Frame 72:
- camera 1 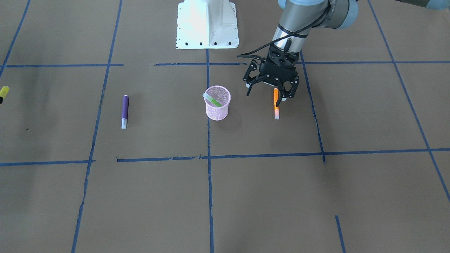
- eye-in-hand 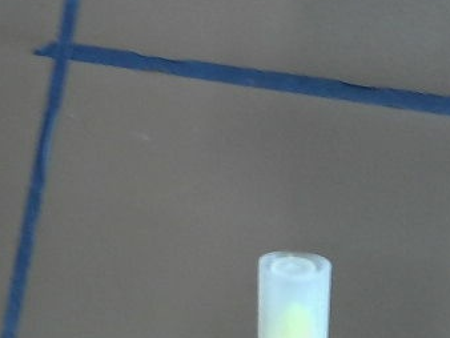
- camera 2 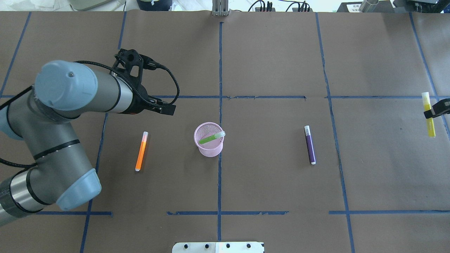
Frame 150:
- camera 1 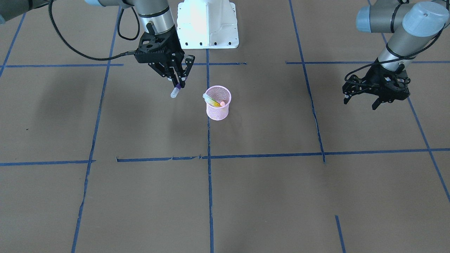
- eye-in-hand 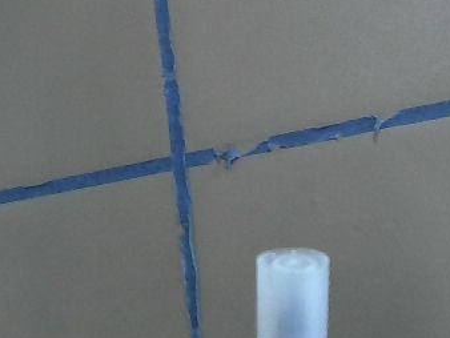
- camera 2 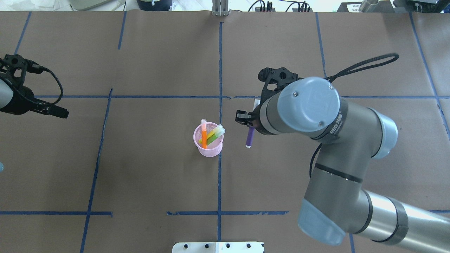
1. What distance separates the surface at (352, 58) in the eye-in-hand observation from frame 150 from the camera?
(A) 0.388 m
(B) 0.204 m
A
